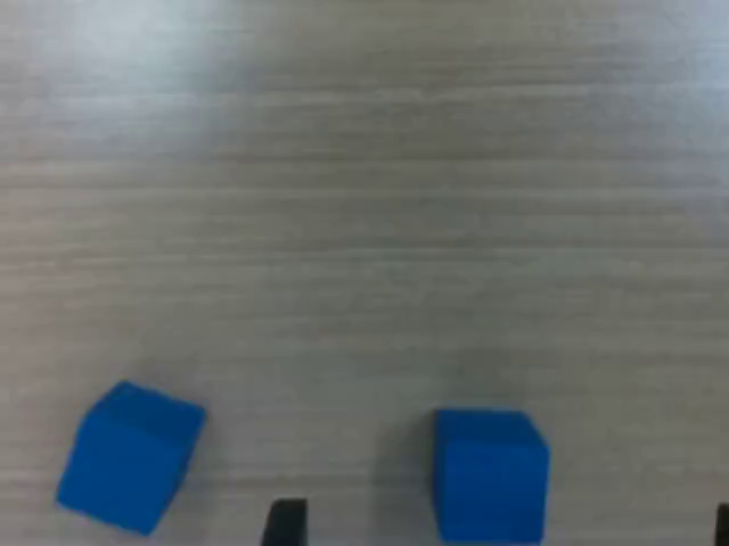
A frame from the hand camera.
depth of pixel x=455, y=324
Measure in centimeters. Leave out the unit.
19.1
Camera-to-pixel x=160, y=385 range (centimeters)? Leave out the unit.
19.3
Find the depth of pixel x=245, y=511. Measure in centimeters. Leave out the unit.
19.8
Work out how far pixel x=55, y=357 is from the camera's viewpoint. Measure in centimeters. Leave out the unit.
19.2
